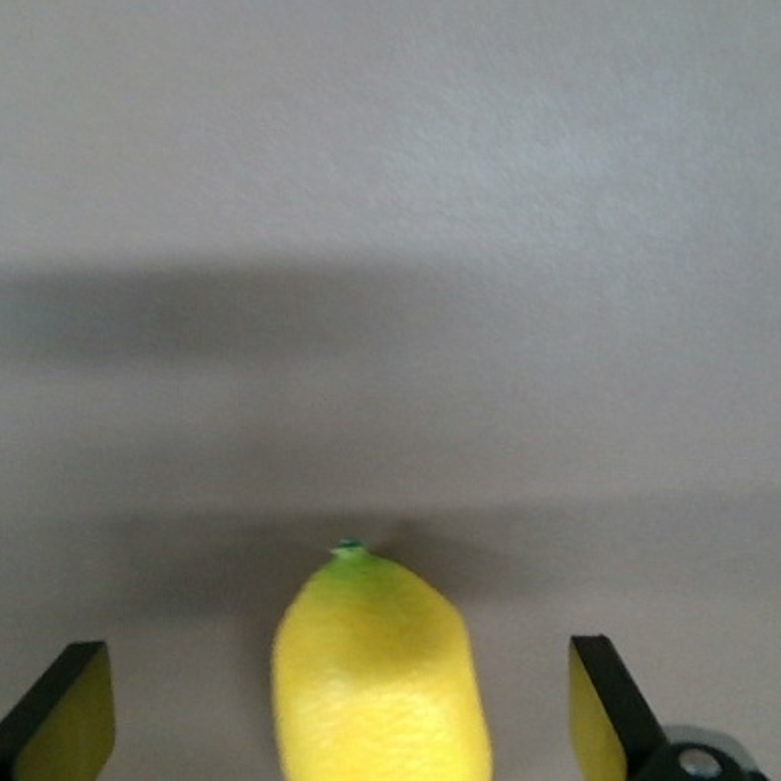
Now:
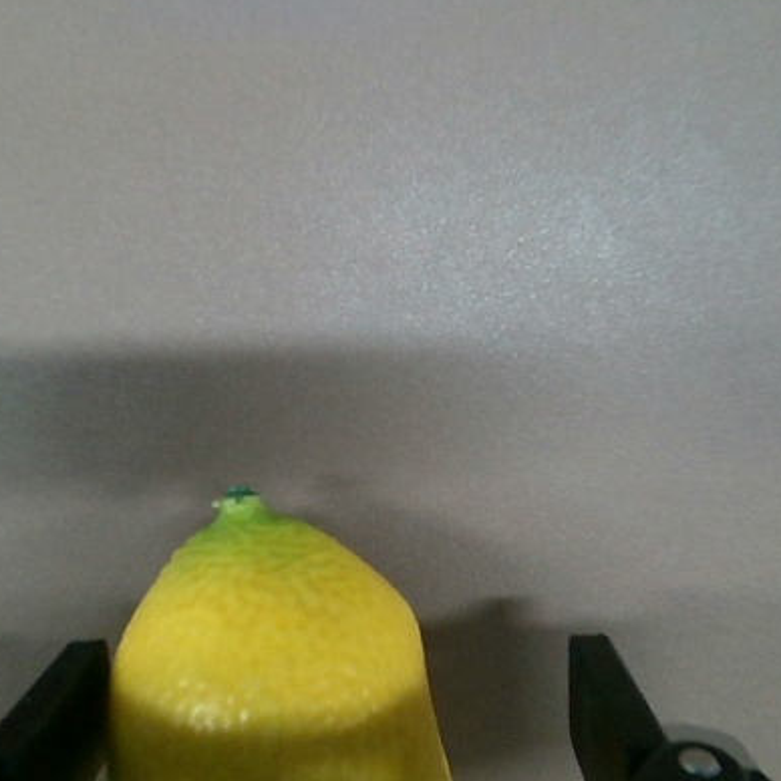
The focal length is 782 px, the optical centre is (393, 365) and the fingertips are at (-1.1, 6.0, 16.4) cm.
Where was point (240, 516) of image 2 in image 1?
[353, 560]
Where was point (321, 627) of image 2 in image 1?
[410, 636]
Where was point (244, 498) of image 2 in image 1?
[354, 548]
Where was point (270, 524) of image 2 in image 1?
[372, 565]
